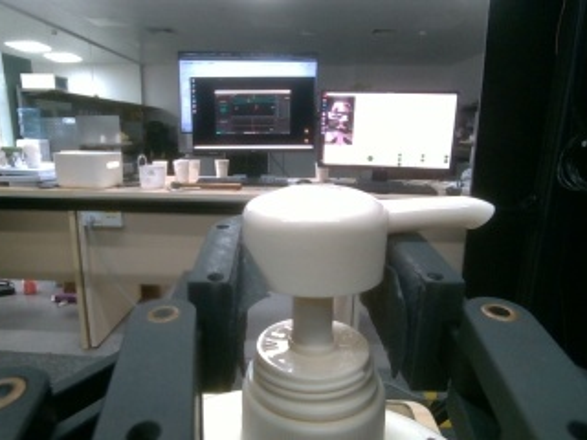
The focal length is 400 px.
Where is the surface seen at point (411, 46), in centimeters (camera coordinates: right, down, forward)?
(118.9, -175.2, 407.7)

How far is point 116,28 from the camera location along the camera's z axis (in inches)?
163.24

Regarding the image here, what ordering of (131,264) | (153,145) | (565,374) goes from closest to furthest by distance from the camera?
(565,374)
(131,264)
(153,145)

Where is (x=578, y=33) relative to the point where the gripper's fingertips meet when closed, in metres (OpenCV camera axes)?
(0.695, -0.463, 0.896)

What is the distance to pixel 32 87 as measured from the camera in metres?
4.298

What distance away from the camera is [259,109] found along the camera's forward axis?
1.870 m

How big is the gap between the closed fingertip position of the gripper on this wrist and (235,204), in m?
1.128

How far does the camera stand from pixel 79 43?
4.202 metres

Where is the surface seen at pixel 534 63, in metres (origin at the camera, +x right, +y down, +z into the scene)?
(0.651, -0.424, 1.106)

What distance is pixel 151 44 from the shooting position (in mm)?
4194

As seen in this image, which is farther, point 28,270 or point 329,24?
point 329,24

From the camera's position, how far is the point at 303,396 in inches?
3.01

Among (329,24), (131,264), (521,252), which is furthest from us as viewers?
(329,24)

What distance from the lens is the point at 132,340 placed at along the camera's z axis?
61mm

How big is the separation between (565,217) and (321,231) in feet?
4.194

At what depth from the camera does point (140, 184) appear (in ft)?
5.432

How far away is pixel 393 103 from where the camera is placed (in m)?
1.788

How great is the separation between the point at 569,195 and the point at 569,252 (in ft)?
0.559

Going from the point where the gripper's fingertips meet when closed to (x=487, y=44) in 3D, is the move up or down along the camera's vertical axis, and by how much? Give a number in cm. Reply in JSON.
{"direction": "up", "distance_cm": 48.3}

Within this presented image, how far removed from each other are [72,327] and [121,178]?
2.771ft

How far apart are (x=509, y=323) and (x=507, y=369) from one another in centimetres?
1.2

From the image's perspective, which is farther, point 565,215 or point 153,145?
point 153,145

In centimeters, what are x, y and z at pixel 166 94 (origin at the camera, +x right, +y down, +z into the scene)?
(-141.0, -138.8, 432.5)

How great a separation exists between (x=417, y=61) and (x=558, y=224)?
3449 mm

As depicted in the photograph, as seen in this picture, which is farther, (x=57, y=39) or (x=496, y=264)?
(x=57, y=39)

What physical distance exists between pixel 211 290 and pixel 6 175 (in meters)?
2.012

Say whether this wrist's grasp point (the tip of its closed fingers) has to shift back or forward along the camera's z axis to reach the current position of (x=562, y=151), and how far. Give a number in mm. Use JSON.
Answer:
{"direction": "forward", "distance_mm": 966}
